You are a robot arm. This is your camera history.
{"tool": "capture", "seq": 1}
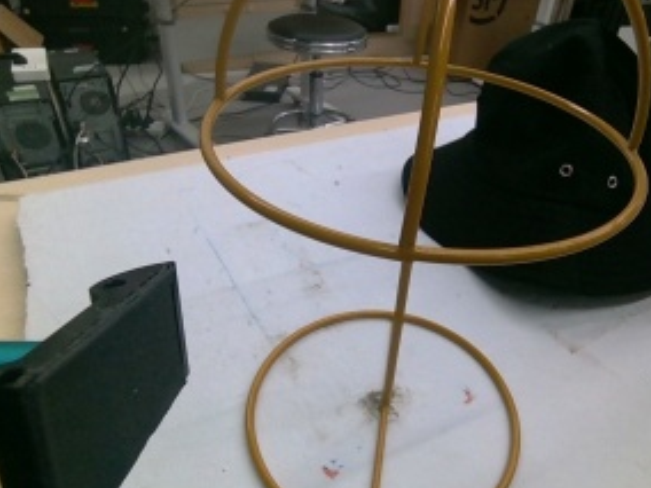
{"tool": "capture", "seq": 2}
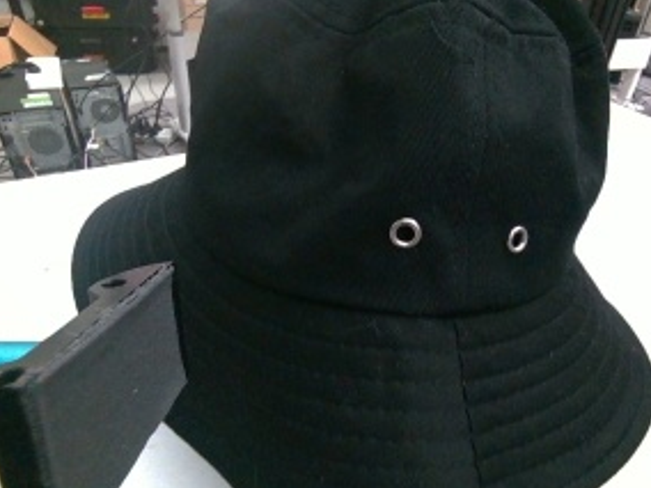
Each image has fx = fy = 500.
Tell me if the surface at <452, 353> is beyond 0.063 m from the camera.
Yes.
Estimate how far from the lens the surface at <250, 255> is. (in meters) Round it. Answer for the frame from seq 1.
About 0.41 m.
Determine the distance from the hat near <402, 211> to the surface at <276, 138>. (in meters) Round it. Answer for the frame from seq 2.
About 0.05 m.
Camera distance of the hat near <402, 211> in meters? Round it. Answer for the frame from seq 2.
About 0.14 m.
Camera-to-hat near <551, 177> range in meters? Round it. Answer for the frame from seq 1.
About 0.37 m.
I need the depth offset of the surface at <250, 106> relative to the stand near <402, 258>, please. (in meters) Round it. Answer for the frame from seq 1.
About 2.22 m.
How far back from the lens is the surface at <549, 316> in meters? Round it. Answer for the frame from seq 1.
About 0.36 m.
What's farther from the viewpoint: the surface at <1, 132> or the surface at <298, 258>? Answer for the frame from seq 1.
The surface at <1, 132>.
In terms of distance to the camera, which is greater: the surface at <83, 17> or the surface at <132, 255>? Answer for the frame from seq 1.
The surface at <83, 17>.
